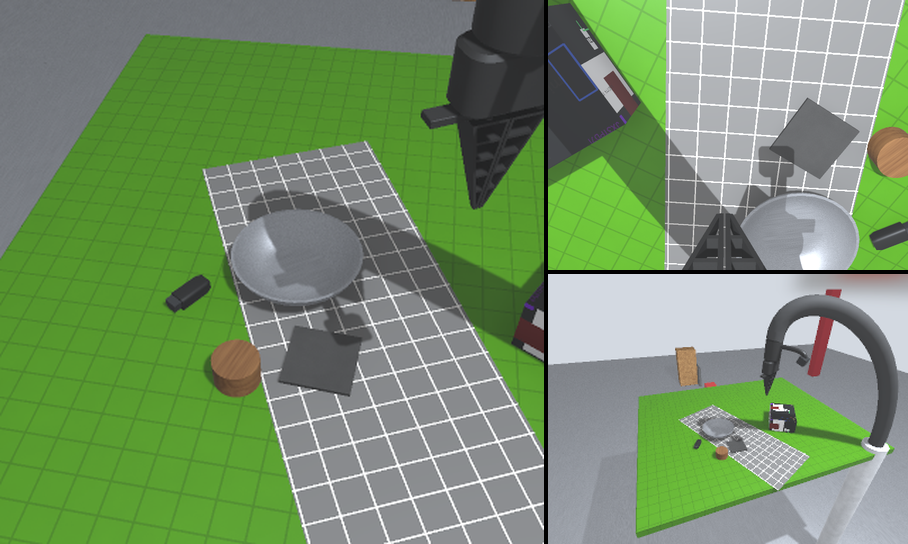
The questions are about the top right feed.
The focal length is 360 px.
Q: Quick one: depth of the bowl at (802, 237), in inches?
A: Close to 16.6 in.
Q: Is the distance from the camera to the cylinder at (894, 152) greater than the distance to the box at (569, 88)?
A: yes
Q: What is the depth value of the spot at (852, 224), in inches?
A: Close to 15.0 in.
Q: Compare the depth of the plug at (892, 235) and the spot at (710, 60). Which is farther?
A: It's the plug at (892, 235).
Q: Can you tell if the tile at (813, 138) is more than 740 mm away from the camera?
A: no
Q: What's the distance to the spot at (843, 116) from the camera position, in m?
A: The camera is 0.367 m from the spot at (843, 116).
